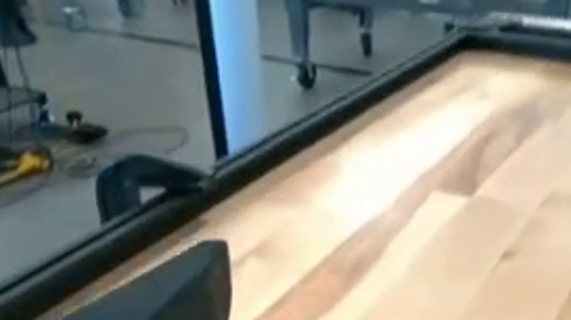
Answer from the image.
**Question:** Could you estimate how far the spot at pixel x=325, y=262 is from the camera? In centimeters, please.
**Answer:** That's 41.0 cm.

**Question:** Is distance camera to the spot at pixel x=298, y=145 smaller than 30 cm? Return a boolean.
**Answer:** False

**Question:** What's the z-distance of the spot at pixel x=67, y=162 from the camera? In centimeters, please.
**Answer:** Around 250.0 cm.

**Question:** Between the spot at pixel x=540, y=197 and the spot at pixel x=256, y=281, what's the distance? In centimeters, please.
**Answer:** Close to 19.9 cm.

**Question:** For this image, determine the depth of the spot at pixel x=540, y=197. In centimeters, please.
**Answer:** About 44.3 cm.

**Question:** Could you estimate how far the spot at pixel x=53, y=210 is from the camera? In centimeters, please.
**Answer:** 220.1 cm or so.

